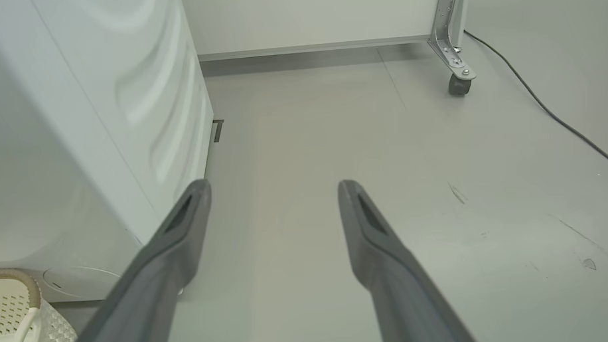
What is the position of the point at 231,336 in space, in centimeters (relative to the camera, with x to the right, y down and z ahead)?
(-10.7, 24.2, 45.6)

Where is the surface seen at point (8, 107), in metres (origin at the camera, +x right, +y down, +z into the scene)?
(-0.215, -0.047, 0.207)

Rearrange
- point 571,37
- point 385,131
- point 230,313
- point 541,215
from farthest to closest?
point 571,37 > point 385,131 > point 541,215 > point 230,313

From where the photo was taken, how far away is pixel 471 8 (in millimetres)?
1254

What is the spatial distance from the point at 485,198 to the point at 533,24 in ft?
2.719

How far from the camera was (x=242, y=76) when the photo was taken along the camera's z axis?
38.95 inches

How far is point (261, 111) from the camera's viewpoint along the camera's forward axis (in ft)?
2.802

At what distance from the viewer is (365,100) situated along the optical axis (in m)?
0.873

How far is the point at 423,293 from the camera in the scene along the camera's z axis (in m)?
0.072

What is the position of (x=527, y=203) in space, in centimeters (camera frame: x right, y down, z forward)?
(40.0, 5.9, 63.2)

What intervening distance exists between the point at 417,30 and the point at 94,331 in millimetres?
1010

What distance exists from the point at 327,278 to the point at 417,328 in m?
0.483

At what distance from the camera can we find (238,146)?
75.8 cm

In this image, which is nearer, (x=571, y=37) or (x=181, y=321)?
(x=181, y=321)

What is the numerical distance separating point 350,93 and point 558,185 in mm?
490

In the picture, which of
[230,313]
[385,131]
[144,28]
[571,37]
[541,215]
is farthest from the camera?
[571,37]

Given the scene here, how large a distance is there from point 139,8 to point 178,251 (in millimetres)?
456

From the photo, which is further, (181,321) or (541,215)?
(541,215)

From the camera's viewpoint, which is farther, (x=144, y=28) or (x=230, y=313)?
(x=230, y=313)

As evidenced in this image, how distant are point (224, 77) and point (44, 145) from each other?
0.801m

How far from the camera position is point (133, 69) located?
0.379m

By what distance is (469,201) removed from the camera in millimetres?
639

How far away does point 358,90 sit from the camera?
2.972ft
